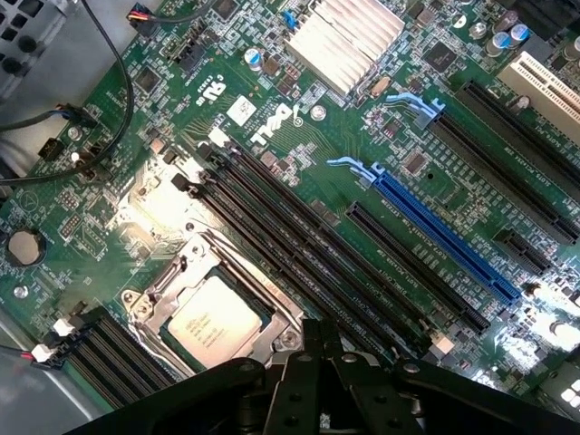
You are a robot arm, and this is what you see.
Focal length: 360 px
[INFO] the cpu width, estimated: 4 cm
